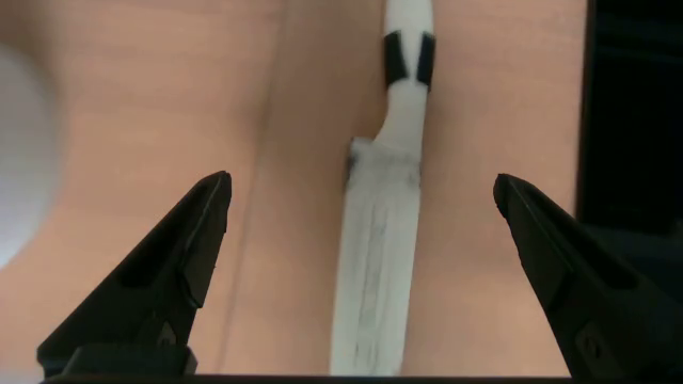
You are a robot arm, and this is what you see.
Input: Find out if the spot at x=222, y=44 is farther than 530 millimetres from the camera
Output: Nope.
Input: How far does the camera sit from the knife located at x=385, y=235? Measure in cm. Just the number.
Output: 20.7
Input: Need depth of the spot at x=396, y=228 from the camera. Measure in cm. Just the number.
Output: 20.7
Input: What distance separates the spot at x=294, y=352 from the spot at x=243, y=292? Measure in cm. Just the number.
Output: 4.7
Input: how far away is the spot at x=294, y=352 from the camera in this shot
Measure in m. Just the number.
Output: 0.210
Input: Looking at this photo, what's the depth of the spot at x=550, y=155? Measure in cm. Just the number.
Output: 22.9
